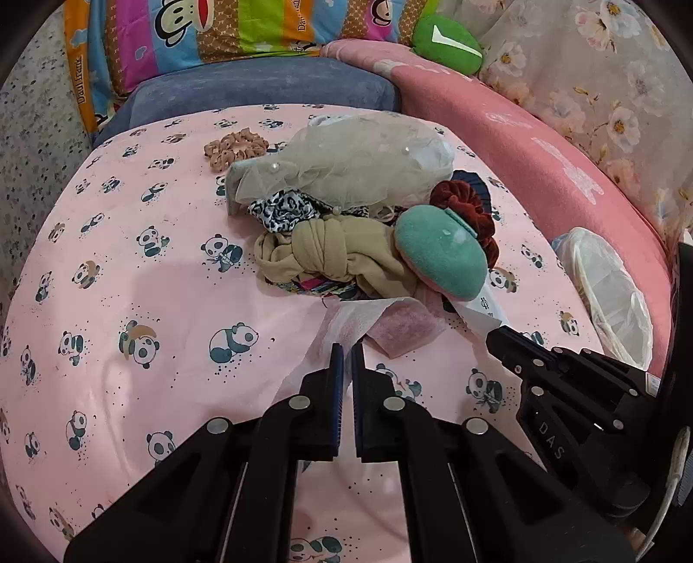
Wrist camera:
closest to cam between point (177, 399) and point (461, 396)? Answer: point (177, 399)
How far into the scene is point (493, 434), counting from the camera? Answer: 6.0 centimeters
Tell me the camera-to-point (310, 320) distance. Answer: 17.0 centimeters
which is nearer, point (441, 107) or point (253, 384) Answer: point (253, 384)
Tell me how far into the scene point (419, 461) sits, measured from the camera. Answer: 5.3 centimeters
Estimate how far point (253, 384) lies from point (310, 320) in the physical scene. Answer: 5.5 centimeters
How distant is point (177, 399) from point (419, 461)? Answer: 14.1 centimeters
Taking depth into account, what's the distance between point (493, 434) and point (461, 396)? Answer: 10.8 centimeters
